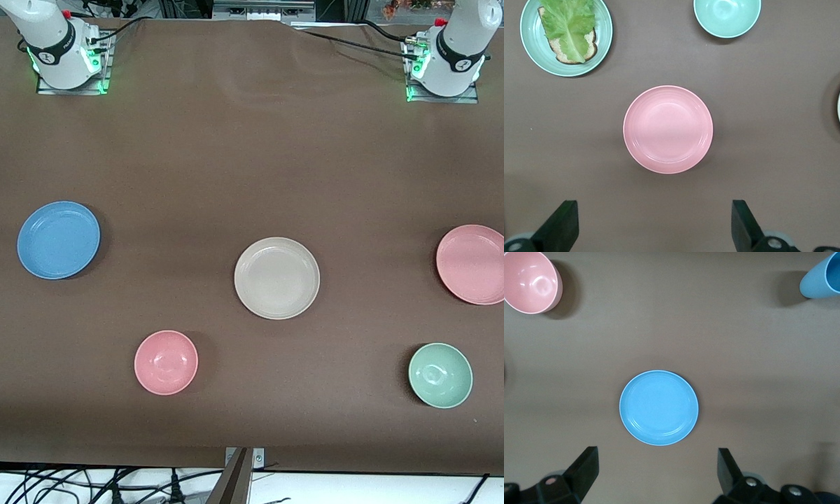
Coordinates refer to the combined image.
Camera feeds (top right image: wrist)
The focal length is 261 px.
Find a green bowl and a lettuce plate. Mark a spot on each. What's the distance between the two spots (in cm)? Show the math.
Green bowl: at (727, 2), depth ~ 55.6 cm
Lettuce plate: at (566, 29), depth ~ 54.8 cm
Difference in the image plane ~ 34.7 cm
Depth difference = 55.6 - 54.8 = 0.8 cm
Distance = sqrt(difference in the image plane**2 + depth difference**2) = sqrt(34.7**2 + 0.8**2) = 34.7 cm
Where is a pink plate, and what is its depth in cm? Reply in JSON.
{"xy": [668, 129], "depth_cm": 59.6}
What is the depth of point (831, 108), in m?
0.590
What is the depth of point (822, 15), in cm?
57.0
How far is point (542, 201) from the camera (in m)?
0.622
